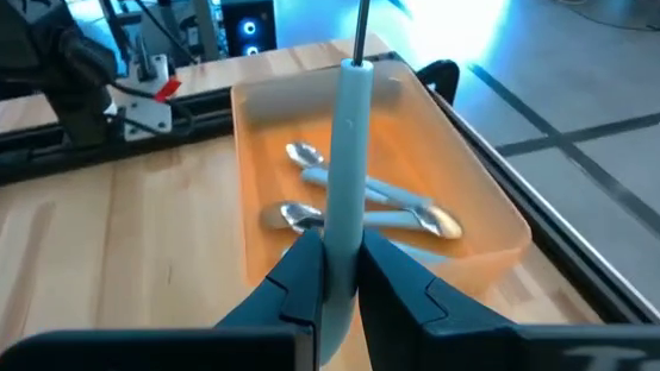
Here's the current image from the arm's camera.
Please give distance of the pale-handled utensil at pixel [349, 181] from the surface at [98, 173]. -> 40 cm.
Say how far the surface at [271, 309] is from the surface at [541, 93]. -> 226 cm.
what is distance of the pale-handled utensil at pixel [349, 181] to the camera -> 9 cm.
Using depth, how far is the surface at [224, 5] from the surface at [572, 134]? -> 163 cm.
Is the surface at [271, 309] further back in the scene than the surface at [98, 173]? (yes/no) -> No.
